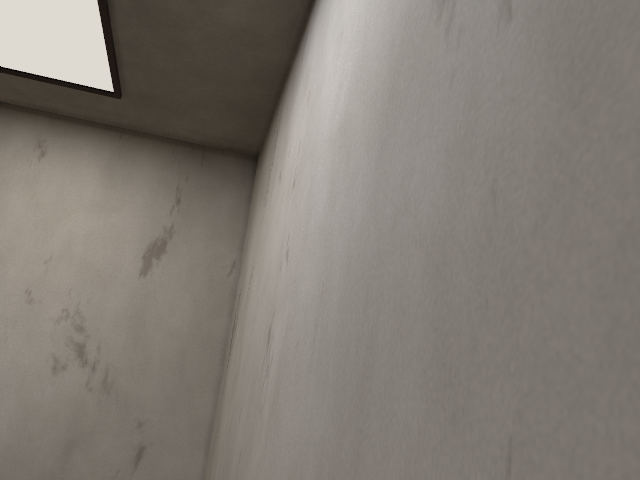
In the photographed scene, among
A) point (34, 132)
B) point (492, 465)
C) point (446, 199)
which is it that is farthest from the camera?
point (34, 132)

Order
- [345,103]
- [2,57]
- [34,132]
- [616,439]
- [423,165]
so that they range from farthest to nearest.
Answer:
[34,132], [2,57], [345,103], [423,165], [616,439]

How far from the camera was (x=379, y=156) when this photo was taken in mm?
1142

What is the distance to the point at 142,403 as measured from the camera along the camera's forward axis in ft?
12.898

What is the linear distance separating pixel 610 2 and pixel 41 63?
12.621 ft

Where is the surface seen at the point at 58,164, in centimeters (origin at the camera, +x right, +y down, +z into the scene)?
(-189.4, -54.7, 422.6)

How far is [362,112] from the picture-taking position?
1357 millimetres

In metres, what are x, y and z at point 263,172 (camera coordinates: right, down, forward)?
(-0.373, -0.445, 3.846)

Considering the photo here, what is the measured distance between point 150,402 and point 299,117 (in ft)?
7.921

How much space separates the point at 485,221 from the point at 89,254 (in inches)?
153.50

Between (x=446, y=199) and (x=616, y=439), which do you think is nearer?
(x=616, y=439)

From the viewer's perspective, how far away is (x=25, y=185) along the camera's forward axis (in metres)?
4.131

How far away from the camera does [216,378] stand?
4.089 metres

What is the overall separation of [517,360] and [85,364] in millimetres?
3867

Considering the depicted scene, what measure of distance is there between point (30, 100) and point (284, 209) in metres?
2.749

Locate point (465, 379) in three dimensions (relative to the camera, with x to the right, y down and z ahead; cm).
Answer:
(15.8, 15.2, 63.4)

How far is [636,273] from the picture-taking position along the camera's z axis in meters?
0.417

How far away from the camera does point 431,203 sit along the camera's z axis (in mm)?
828

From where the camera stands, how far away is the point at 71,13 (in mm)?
3148

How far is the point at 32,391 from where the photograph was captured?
12.443 ft

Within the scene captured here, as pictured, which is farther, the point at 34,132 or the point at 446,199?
the point at 34,132

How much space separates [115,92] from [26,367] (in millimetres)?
1898

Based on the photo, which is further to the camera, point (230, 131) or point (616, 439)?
point (230, 131)
